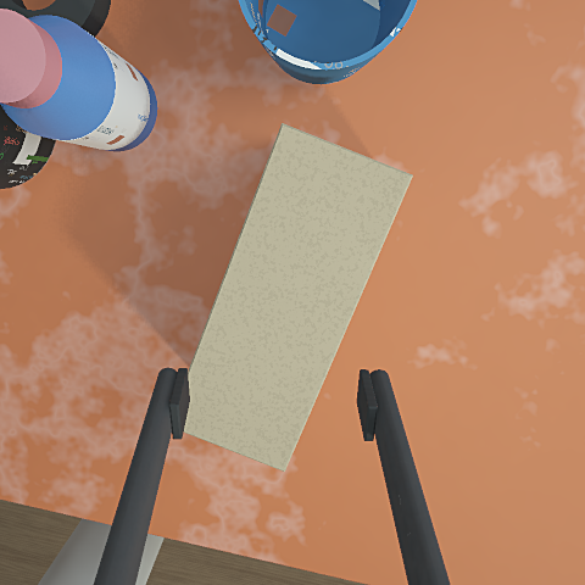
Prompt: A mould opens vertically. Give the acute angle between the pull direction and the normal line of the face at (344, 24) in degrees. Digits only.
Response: 0

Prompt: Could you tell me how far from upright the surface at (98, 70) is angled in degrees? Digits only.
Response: 24

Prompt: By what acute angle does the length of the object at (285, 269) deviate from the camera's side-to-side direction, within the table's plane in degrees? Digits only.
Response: 68

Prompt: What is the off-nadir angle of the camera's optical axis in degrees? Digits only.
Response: 10

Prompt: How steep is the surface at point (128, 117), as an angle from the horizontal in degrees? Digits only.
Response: 90

